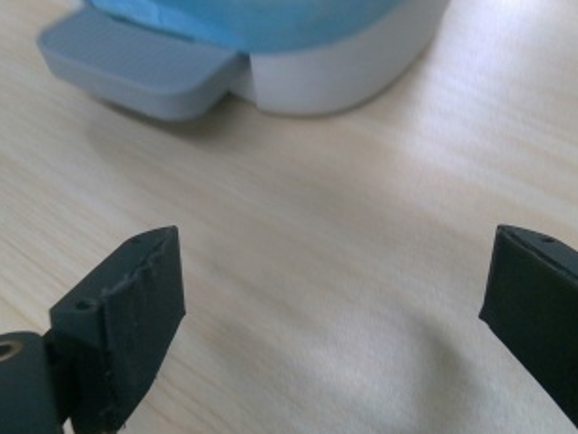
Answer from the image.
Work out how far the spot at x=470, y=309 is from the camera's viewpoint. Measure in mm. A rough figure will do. 124
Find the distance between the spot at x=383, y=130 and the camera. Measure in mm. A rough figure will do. 163
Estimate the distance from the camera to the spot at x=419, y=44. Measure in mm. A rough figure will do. 171
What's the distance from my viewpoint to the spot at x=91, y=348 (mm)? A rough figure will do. 61
